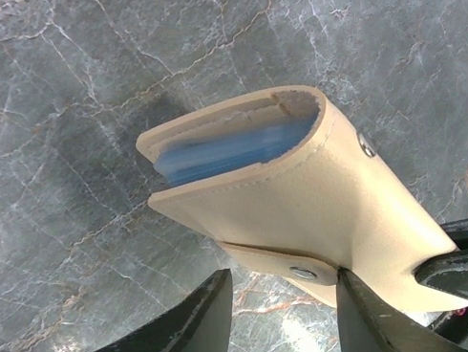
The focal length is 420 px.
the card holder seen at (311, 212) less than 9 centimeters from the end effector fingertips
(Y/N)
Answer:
Y
